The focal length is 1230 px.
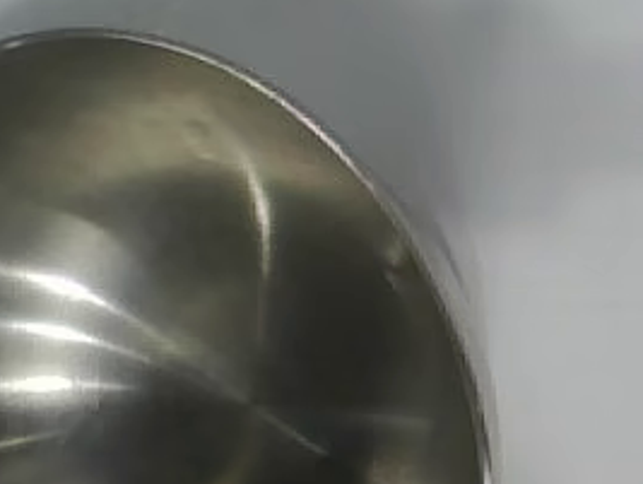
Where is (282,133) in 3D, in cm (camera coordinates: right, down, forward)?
(-1.0, -2.9, 33.2)

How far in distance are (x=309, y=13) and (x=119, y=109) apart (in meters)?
0.070

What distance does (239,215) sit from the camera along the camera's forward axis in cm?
37.1

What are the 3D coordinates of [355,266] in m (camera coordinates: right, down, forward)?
(0.010, 0.007, 0.356)

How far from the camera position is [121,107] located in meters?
0.338

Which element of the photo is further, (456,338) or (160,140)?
(160,140)

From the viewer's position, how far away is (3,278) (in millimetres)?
361

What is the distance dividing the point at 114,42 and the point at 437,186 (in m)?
0.104

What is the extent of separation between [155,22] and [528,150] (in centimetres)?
12.8

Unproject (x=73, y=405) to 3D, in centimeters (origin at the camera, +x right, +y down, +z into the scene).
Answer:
(-7.5, 5.0, 37.5)

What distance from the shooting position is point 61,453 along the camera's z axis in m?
0.371

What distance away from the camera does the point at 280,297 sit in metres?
0.366

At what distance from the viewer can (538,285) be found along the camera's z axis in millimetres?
343

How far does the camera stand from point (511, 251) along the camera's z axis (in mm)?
346

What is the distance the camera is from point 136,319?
1.244 feet

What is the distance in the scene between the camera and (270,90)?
27.9cm

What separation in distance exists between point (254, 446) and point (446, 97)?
0.118 metres

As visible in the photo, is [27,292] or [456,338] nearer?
[456,338]

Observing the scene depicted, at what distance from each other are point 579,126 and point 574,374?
6.9cm

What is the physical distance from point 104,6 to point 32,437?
139 mm

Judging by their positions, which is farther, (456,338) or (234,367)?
(234,367)
